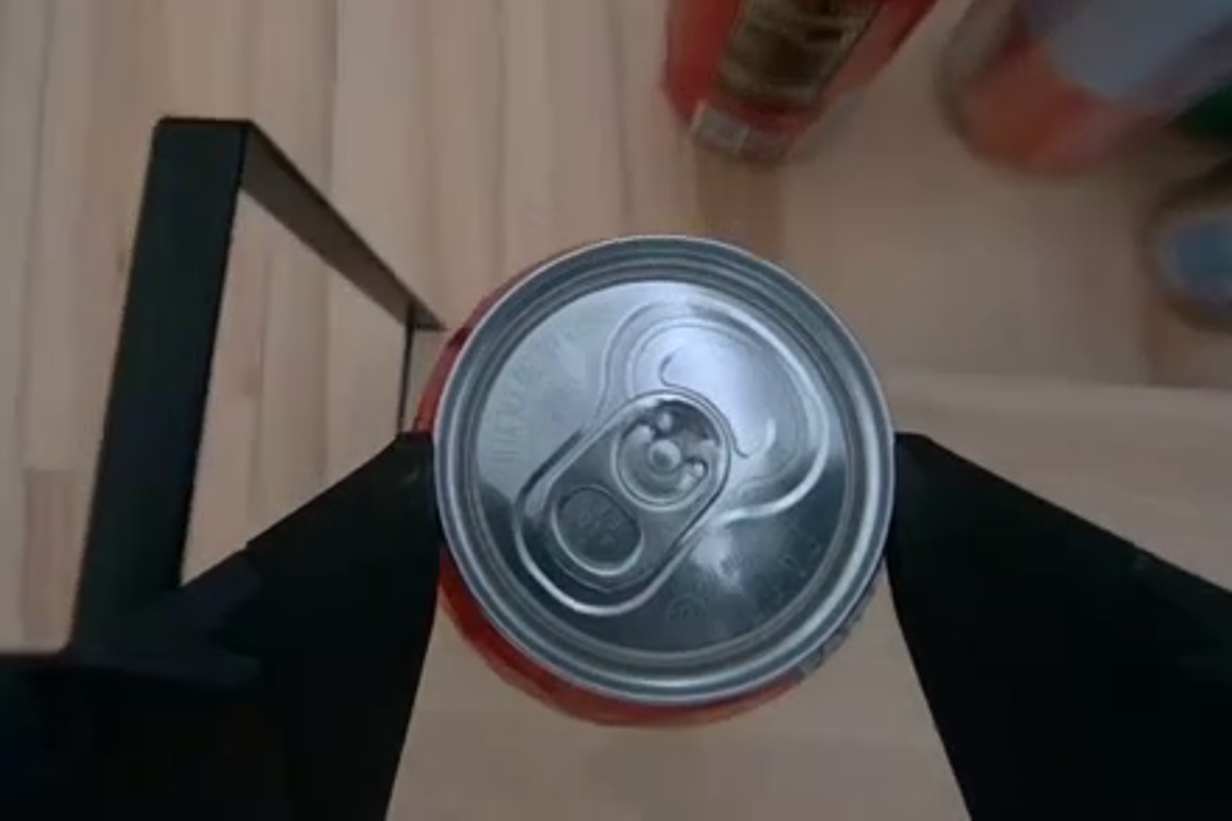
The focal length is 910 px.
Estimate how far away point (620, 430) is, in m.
0.11
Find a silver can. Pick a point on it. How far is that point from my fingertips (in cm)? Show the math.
Where the fingertips would meet: at (665, 484), depth ≈ 11.0 cm
Silver can: at (665, 418), depth ≈ 10.8 cm
Ahead = object depth − fingertip depth = 10.8 − 11.0 = -0.2 cm
Right of the fingertips ≈ 0.0 cm
Down from the fingertips ≈ -0.8 cm
Straight-line distance = √(ahead² + right² + down²) = √((-0.2)² + 0.0² + (-0.8)²) = 0.8 cm
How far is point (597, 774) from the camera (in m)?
0.22
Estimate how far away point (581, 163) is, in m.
0.29
